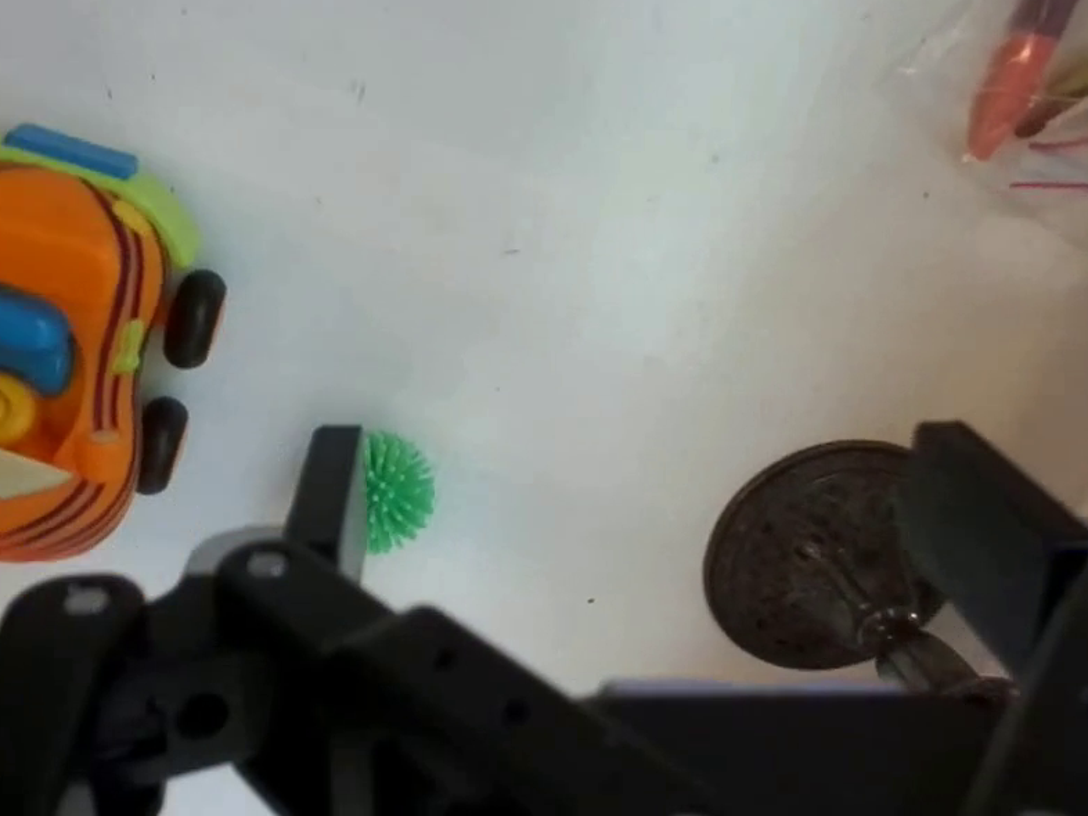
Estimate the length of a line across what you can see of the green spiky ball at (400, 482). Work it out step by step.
Physical span ~ 3.2 cm
Endpoints: (400, 437), (400, 546)
Span in the image = 546 - 437 = 109 px
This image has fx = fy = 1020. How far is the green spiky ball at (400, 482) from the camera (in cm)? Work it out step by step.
Distance = focal length * physical span / span in the image = 1020 * 3.2 / 109 = 29.9 cm
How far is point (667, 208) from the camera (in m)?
0.308
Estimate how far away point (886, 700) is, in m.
0.096
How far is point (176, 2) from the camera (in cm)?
27.2
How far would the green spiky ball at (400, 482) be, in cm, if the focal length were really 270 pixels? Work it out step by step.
Distance = focal length * physical span / span in the image = 270 * 3.2 / 109 = 7.9 cm
